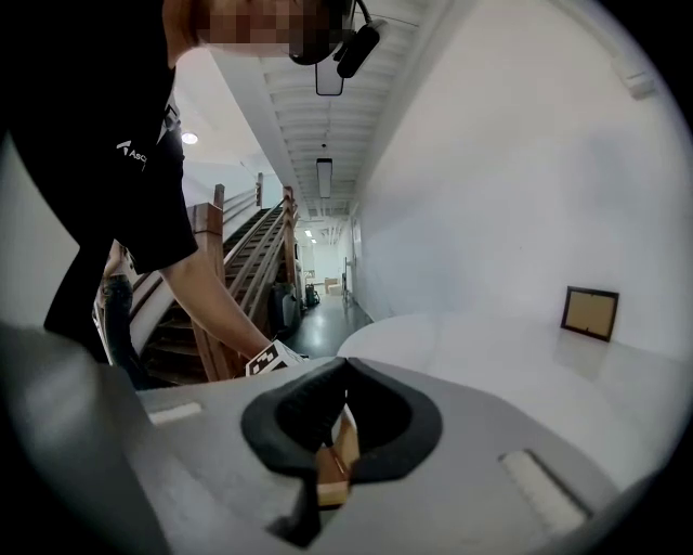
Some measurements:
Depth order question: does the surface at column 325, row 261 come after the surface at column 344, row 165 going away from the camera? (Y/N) Y
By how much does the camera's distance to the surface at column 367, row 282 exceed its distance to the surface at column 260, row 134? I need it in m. 1.37 metres
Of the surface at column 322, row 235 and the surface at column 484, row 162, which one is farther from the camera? the surface at column 322, row 235
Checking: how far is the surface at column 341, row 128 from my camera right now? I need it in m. 1.70 metres
